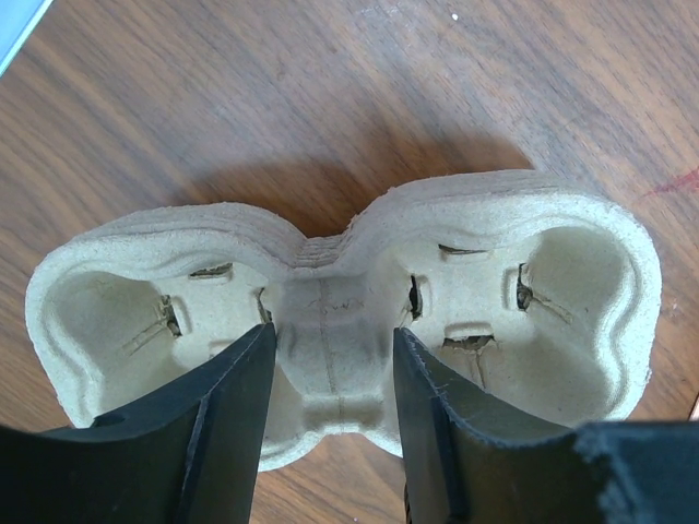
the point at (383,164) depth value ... 18.9 cm
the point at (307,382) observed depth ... 15.1 cm
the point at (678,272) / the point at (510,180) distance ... 13.1 cm
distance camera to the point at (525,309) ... 17.7 cm
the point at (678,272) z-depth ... 20.1 cm
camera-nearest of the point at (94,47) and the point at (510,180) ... the point at (510,180)
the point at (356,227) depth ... 13.4 cm
